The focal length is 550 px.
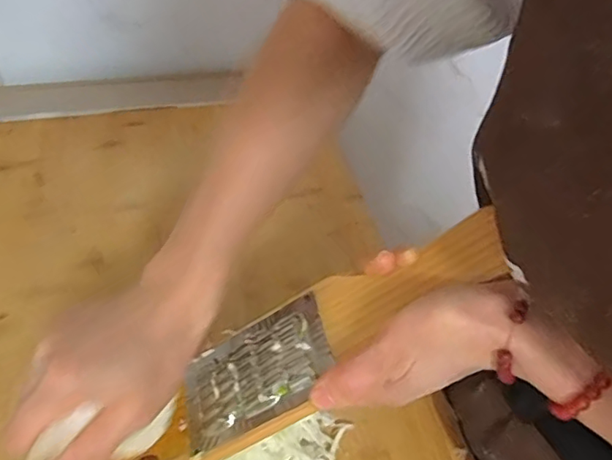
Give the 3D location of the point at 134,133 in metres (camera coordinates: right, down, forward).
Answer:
(-0.204, -0.115, 0.636)

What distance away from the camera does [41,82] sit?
2.461 ft

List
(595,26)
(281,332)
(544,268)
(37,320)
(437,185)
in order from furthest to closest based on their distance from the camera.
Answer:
(437,185) → (37,320) → (281,332) → (544,268) → (595,26)

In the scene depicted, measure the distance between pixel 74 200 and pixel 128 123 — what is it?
148mm

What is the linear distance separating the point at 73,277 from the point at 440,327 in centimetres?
35.0

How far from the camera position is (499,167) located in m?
0.224

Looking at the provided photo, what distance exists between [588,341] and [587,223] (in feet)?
0.153

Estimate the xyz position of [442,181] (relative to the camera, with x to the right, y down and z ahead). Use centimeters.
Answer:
(19.1, -7.0, 81.3)

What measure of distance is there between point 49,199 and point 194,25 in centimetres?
33.8

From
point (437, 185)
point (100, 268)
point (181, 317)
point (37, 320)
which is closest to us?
point (181, 317)

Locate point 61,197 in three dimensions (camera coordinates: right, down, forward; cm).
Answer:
(-25.6, -3.5, 55.3)

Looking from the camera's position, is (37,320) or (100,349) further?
(37,320)

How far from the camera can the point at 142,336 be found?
274 millimetres

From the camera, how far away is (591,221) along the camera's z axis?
18.4 centimetres

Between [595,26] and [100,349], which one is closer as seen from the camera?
[595,26]

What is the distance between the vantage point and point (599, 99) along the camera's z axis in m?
0.176

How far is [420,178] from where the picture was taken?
815mm

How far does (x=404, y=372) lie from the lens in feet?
0.863

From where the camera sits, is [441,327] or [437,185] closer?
[441,327]

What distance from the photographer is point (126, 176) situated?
57.8 centimetres

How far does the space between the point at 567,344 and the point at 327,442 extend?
0.195 metres

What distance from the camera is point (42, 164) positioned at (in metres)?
0.587

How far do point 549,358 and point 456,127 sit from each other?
596 mm
